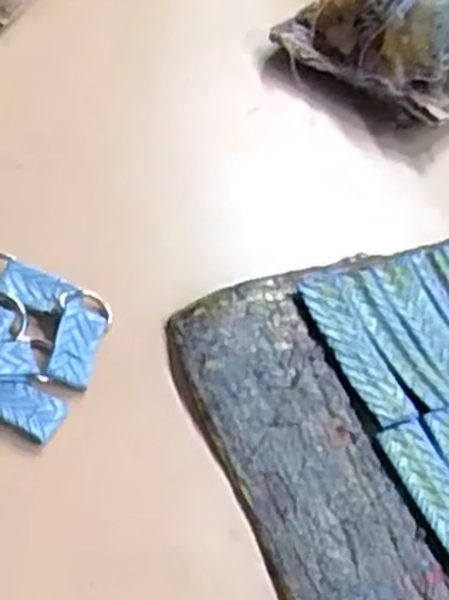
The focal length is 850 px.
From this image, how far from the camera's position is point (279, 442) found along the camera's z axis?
1.139 ft

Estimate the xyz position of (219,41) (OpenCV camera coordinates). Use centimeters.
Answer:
(-0.5, -14.7, 51.2)

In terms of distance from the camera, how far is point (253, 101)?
1.604ft

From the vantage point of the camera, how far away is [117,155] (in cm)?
53.1

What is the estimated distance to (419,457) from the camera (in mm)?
347

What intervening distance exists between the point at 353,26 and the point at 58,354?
26.5 centimetres

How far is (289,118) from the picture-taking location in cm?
48.9

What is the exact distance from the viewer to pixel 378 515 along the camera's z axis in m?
0.33

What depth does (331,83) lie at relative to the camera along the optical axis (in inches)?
19.28

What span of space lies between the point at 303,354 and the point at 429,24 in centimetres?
19.9

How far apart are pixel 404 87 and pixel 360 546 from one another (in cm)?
25.9

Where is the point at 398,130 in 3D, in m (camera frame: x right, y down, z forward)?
(0.090, -0.087, 0.472)

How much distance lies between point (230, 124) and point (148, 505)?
245 millimetres

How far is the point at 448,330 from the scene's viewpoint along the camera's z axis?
39.2 centimetres

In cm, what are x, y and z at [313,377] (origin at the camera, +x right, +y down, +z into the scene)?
(3.7, 3.4, 36.8)

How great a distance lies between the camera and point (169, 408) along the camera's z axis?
1.145ft

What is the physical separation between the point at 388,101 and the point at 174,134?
4.88 inches

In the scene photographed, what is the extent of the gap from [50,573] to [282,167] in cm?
28.2
